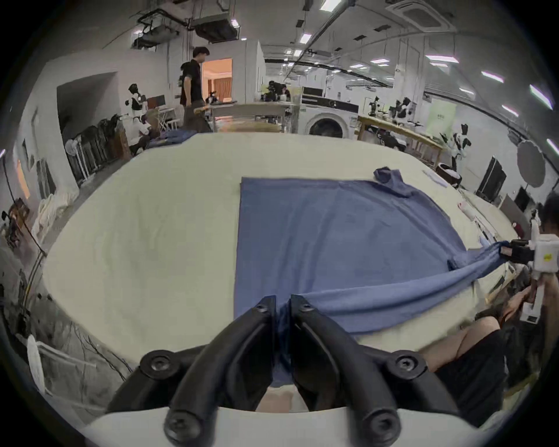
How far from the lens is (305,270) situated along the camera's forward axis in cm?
24.4

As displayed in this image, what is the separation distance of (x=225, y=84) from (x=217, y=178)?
21.583 ft

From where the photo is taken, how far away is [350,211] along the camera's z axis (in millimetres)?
354

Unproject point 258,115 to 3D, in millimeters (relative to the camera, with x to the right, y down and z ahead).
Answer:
(-205, -1078, 1412)

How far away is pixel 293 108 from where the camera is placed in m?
1.367

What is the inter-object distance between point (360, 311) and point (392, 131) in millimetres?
1978

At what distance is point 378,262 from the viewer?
25.8cm

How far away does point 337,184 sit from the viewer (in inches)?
17.00

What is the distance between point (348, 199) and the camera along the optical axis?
1.273ft

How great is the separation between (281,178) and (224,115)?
143.6cm

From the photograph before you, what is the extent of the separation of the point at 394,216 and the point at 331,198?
6.85 inches

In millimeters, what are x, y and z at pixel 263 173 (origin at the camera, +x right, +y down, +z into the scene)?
(-48, -152, 477)

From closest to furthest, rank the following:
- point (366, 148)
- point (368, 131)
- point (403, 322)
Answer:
point (403, 322), point (366, 148), point (368, 131)

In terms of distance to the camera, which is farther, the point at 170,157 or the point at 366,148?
the point at 366,148

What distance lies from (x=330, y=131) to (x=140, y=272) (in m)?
1.734

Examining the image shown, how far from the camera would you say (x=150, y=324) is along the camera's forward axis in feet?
0.519

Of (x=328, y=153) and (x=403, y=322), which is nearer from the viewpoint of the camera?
(x=403, y=322)

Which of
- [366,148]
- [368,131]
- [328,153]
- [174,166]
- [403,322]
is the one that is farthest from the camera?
[368,131]

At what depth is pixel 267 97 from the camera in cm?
218.1

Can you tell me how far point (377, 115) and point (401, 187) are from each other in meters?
6.779

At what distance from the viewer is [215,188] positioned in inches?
15.94

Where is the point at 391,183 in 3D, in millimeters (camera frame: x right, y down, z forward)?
(351, -128, 437)

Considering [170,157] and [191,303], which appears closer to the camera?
[191,303]
